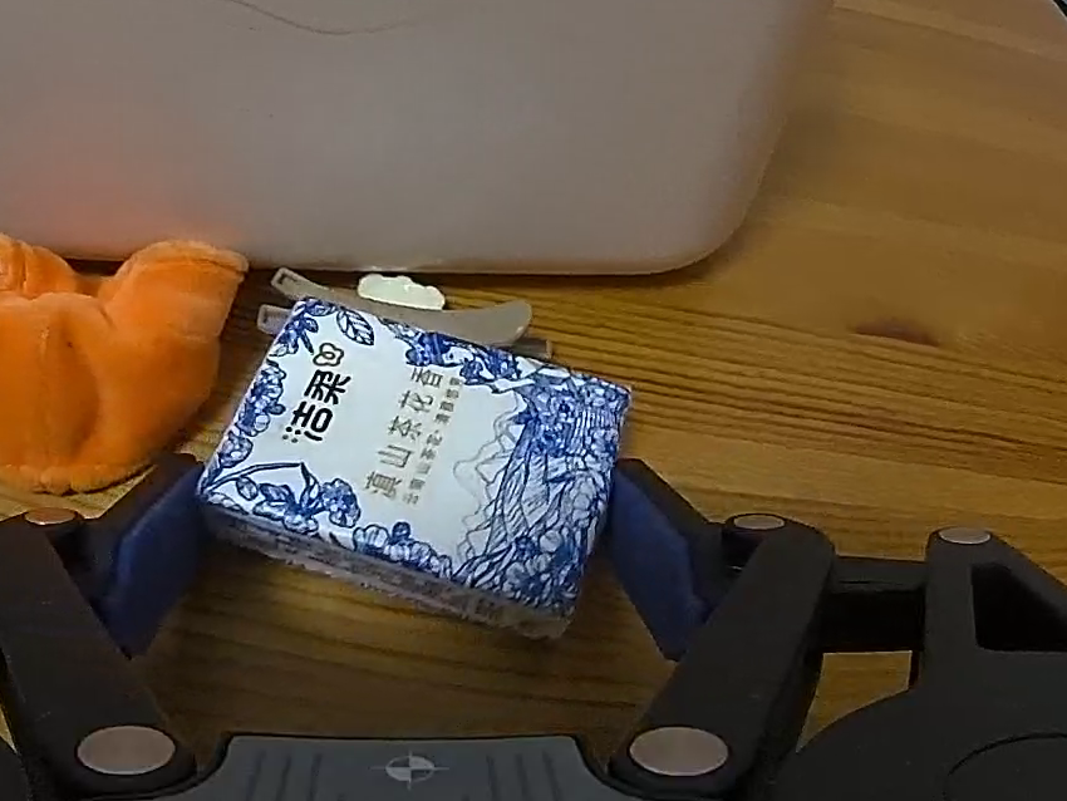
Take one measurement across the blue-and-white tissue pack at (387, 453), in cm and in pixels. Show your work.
Physical size ≈ 5.7 cm
Endpoints: (238, 408), (602, 518)
Apparent size = √((602 - 238)² + (518 - 408)²) = 380 px
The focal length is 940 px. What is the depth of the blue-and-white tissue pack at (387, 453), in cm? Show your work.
Depth = focal length × physical size / apparent size = 940 × 5.7 / 380 = 14.1 cm
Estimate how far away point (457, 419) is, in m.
0.14
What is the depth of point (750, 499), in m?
0.17
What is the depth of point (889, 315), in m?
0.21
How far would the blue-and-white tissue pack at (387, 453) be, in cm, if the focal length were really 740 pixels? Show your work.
Depth = focal length × physical size / apparent size = 740 × 5.7 / 380 = 11.1 cm
